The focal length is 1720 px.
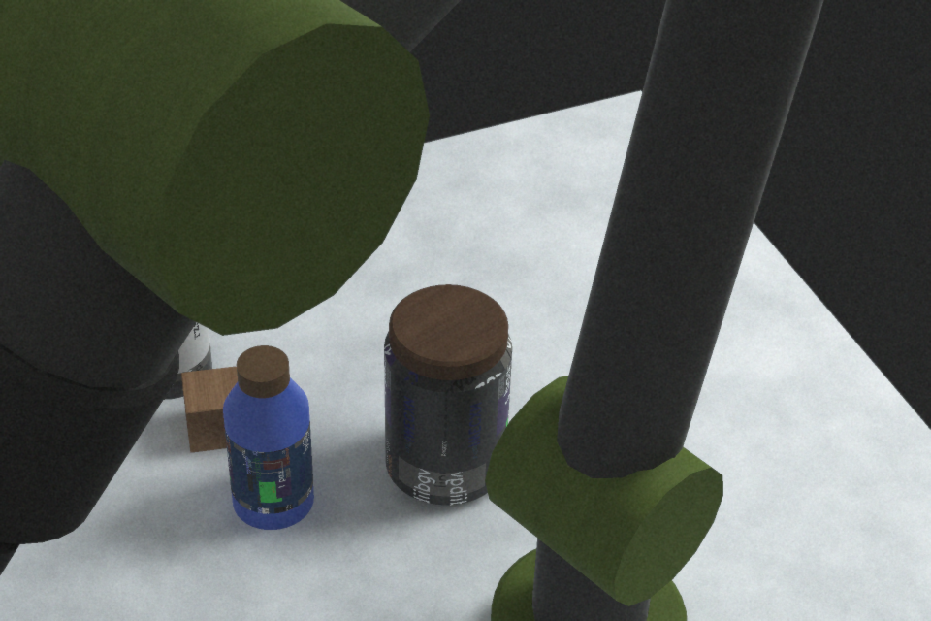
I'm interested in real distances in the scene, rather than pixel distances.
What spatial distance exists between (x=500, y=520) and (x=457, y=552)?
1.46 inches

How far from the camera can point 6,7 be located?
414 millimetres

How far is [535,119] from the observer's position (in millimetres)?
1359

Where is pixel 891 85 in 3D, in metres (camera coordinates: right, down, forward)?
(0.723, -0.381, 2.920)

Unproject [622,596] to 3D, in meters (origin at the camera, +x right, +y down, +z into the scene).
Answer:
(0.079, 0.143, 0.865)

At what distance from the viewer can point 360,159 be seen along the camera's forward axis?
0.42 metres

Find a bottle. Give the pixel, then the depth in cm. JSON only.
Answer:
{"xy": [269, 441], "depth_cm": 99.3}

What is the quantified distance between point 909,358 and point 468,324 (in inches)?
61.43

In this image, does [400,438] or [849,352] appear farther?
[849,352]

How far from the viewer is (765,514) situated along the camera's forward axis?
1.06m

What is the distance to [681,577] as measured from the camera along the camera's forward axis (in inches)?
40.40

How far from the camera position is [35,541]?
47.0 centimetres

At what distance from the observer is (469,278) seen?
3.998 ft

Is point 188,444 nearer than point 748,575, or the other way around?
point 748,575

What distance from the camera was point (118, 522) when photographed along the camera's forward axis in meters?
1.05

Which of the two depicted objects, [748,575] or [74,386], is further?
[748,575]

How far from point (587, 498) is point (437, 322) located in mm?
190

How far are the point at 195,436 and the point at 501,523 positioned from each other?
0.20 m
